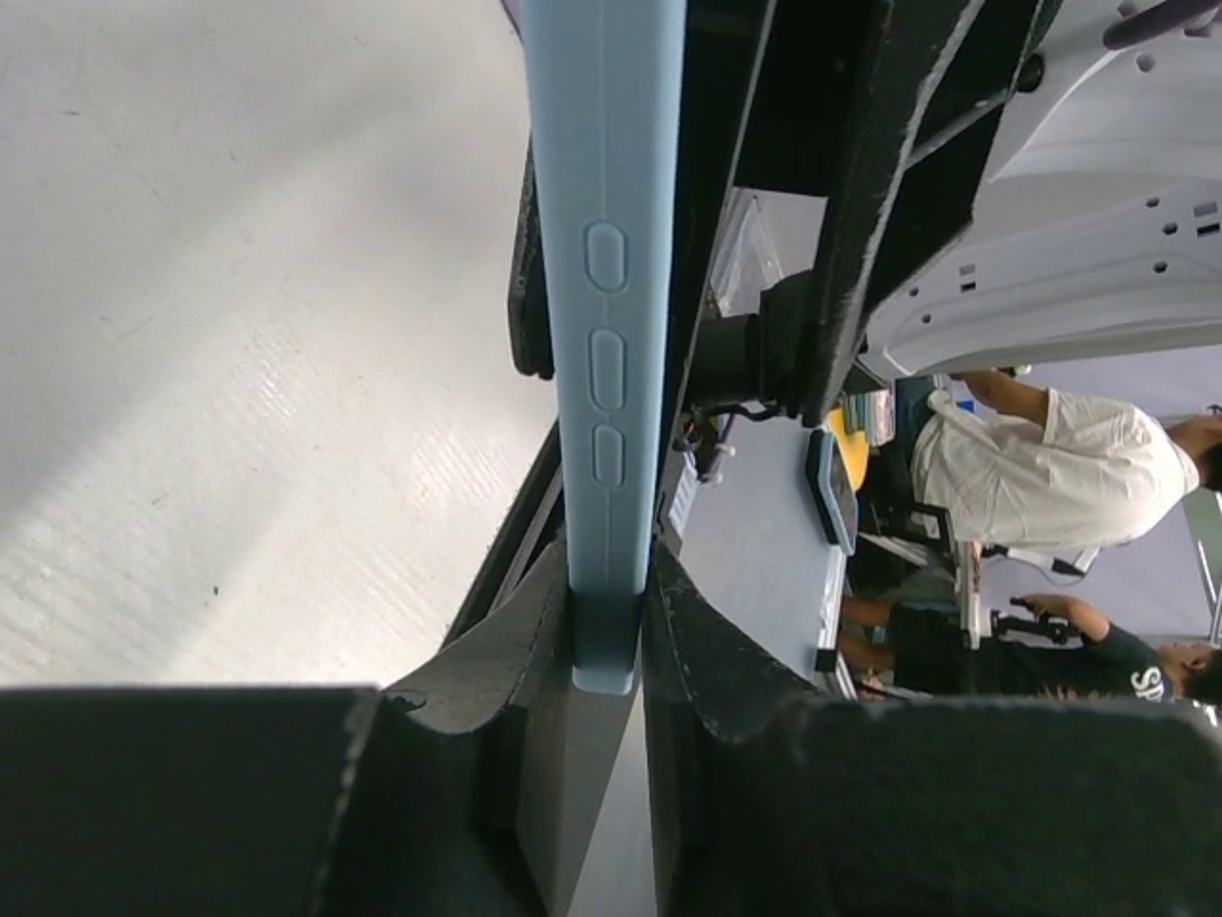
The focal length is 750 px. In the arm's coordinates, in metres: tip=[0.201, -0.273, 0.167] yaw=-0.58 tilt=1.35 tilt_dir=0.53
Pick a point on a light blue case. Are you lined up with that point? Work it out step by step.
Light blue case: at (604, 58)
Going straight down, the gripper lands at: (155, 572)
Gap right in the image ≈ -0.083 m (measured parallel to the ground, though from here the point appears right of the landing spot)
Gap up in the image ≈ 0.036 m
Image right, in the arm's axes = (cos(yaw), sin(yaw)) = (cos(-0.58), sin(-0.58)) = (0.836, -0.548)
Image up, in the arm's axes = (-sin(yaw), cos(yaw)) = (0.548, 0.836)
Move = gap right · image right + gap up · image up = -0.083 · (0.836, -0.548) + 0.036 · (0.548, 0.836) = (-0.050, 0.076) m
Goal = tip + move = (0.201, -0.273) + (-0.050, 0.076) = (0.151, -0.197) m
Distance to move = √((-0.050)² + 0.076²) = 0.091 m
Lined up (within 0.02 m)? 0.091 ≥ 0.02, so no
